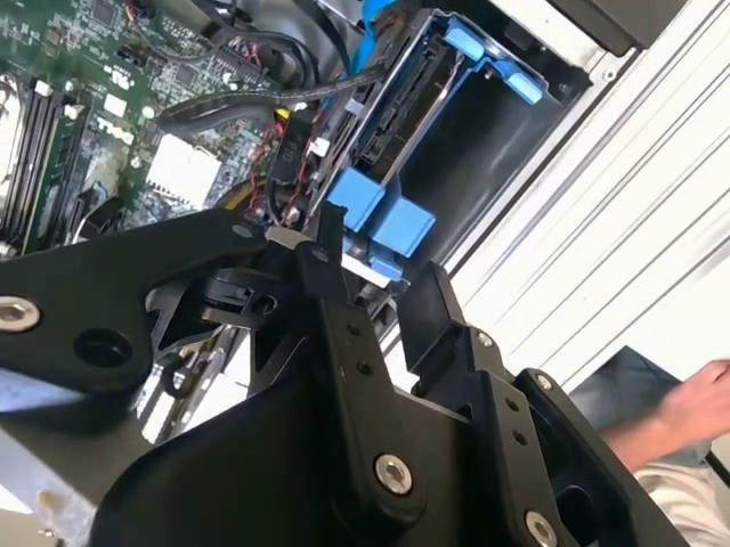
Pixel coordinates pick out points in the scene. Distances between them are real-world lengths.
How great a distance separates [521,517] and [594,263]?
0.389m

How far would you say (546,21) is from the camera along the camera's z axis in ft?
0.541

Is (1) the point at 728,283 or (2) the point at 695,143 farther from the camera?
(1) the point at 728,283

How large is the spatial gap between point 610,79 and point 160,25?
27.8 centimetres

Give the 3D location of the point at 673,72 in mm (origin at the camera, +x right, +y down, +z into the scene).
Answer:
(223, -143, 321)

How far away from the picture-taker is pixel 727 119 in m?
0.337

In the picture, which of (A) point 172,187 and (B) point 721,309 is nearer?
(A) point 172,187

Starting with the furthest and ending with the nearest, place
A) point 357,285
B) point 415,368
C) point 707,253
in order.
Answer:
point 707,253, point 357,285, point 415,368

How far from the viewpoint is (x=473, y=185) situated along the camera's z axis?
9.50 inches

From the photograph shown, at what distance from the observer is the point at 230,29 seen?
29.4cm

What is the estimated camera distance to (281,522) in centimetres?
6.0

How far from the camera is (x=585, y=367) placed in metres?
0.472

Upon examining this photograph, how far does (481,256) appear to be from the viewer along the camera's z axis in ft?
1.324

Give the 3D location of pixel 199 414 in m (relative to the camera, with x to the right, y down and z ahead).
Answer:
(-0.102, 0.089, 0.279)

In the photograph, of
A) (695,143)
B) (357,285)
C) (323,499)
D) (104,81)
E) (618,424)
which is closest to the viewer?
(323,499)

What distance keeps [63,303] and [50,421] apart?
17 millimetres

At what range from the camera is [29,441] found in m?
0.060

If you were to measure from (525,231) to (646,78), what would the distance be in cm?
14.1

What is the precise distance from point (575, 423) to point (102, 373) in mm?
97

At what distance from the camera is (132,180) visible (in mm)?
351

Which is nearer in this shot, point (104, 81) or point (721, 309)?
point (104, 81)

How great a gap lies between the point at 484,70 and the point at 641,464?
0.732 m

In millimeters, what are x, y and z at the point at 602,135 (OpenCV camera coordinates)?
(184, -105, 345)
